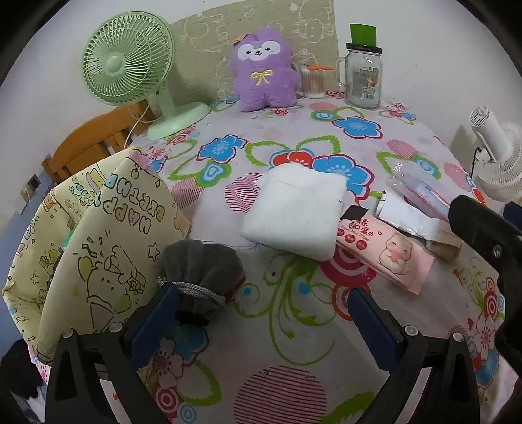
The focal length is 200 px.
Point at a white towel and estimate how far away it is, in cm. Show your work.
Position in the image: (294, 215)
Endpoints: (257, 198), (338, 220)
Size in pixels = sqrt((338 - 257)^2 + (220 - 198)^2) = 84 px
Real size ≈ 6.6 cm
Depth = focal length * real size / size in pixels = 200 * 6.6 / 84 = 15.7 cm
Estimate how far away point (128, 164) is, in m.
0.106
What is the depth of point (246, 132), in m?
0.298
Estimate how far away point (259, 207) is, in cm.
15.6
